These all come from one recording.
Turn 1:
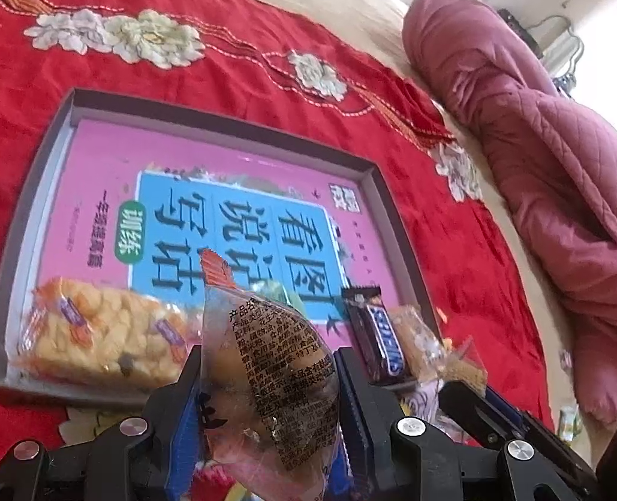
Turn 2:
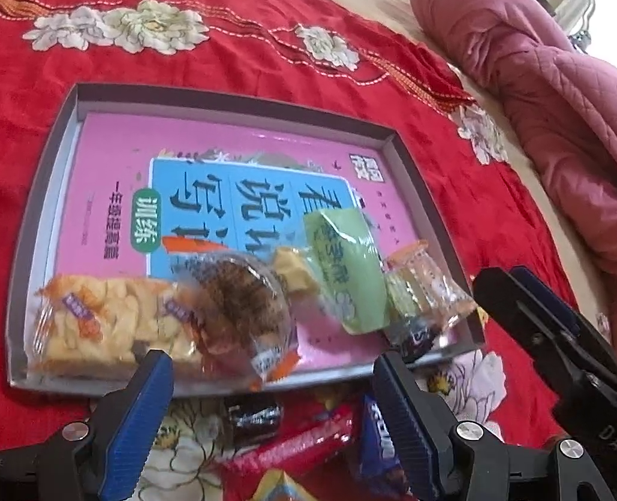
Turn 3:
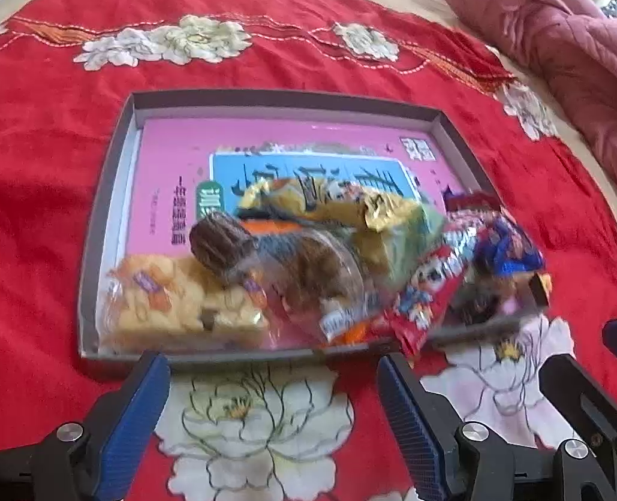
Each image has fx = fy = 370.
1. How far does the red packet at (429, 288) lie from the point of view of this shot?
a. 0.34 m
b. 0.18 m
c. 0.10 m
b
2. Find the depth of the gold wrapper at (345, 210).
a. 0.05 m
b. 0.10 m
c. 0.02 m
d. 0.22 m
d
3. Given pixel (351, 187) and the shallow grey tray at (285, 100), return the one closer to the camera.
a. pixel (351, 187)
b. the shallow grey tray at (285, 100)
a
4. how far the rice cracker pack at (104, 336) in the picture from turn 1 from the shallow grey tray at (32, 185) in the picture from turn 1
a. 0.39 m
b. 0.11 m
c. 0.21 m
b
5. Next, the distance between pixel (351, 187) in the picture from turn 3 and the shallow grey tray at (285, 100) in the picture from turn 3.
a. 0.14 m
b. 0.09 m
a
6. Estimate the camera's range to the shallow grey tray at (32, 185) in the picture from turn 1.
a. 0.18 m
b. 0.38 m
a
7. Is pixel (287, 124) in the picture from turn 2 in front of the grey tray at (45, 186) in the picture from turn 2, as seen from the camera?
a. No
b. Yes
a
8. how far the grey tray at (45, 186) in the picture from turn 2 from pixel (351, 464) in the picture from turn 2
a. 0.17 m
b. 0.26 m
b
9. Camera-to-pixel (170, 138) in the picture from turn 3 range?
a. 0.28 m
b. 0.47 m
a
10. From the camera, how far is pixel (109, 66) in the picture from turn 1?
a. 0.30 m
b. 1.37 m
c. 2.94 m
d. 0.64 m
a
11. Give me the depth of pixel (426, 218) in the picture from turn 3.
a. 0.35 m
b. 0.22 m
b
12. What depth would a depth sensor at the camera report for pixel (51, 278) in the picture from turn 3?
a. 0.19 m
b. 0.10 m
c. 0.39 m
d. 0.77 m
a
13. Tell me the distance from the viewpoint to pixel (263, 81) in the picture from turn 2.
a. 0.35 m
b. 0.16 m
a
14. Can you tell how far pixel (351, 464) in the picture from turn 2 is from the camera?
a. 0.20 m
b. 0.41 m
a
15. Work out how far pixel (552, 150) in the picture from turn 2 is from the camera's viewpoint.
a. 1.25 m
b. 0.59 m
b
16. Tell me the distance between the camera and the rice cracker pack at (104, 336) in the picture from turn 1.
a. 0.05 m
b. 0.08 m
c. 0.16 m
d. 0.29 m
c
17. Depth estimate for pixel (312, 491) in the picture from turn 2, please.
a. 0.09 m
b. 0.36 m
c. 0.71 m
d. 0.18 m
d
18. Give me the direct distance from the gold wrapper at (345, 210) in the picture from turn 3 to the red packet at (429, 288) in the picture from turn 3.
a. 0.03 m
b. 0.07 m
b
